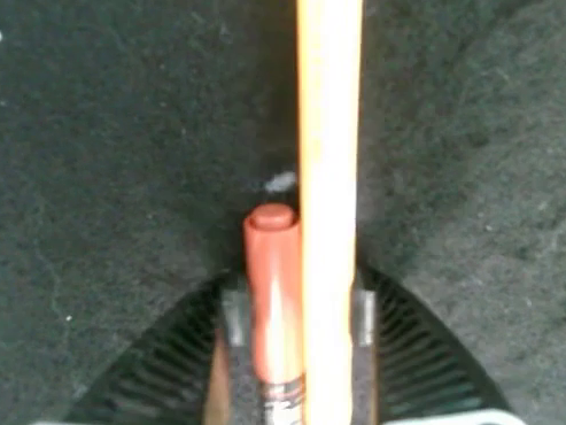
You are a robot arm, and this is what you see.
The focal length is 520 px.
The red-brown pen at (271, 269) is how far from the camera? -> I'd estimate 0.118 metres.
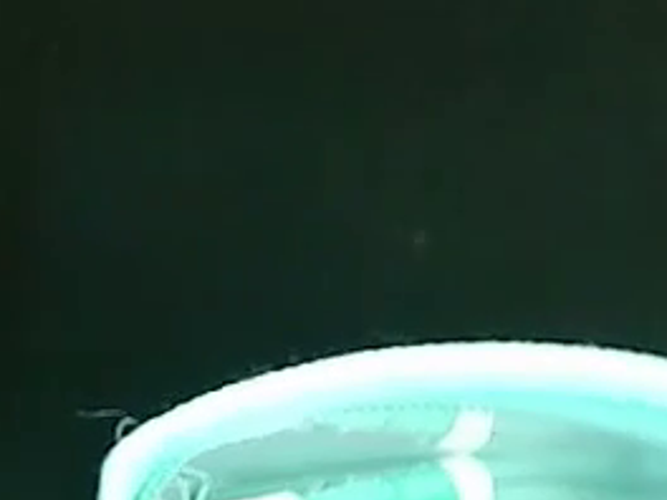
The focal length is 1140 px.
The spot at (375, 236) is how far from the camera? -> I'd estimate 0.283 metres.
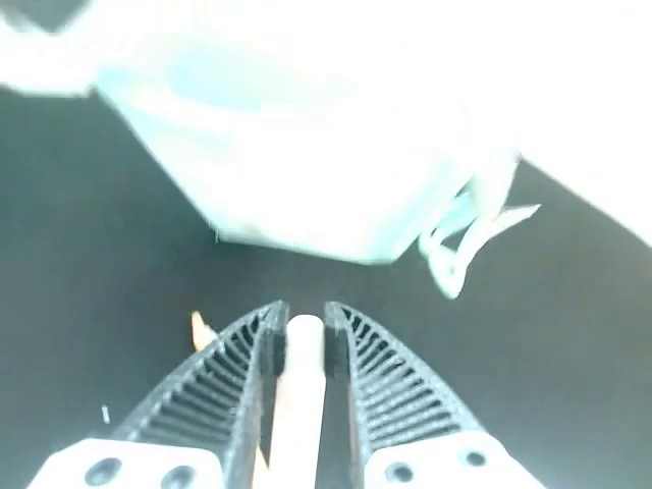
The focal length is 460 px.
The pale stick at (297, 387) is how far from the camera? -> I'd estimate 0.133 metres.
